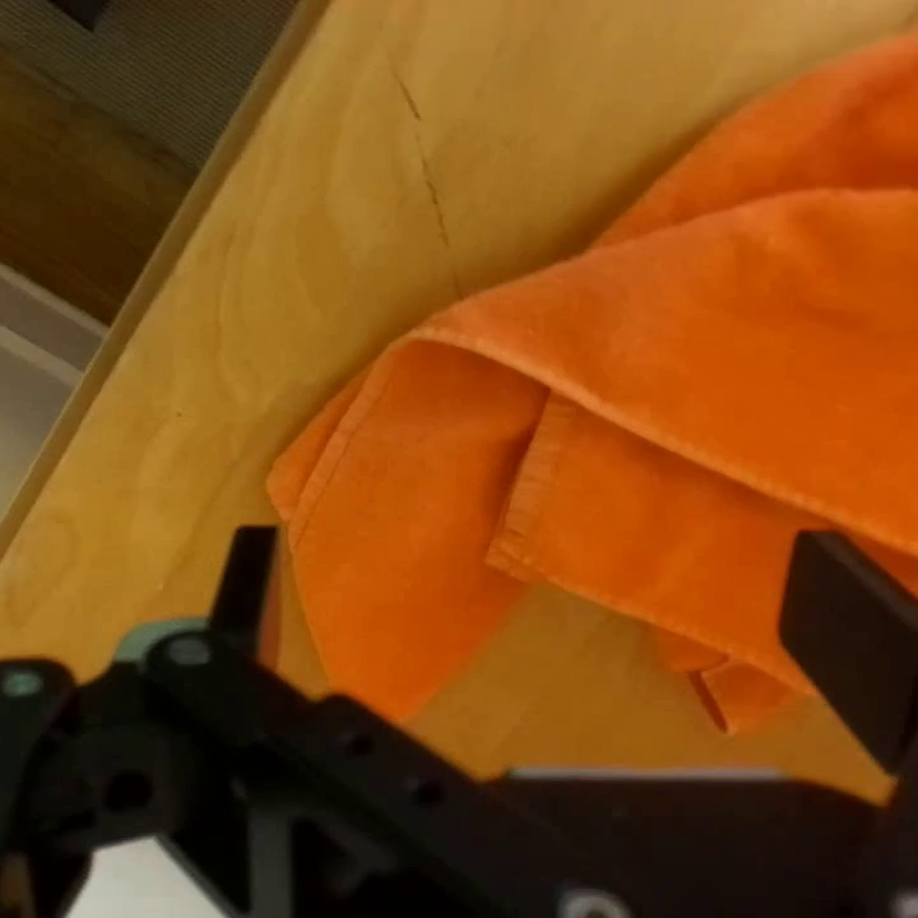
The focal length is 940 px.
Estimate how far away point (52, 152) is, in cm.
109.5
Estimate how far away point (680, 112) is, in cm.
37.9
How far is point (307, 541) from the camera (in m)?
0.423
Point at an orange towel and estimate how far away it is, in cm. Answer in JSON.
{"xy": [842, 346], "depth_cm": 34.0}
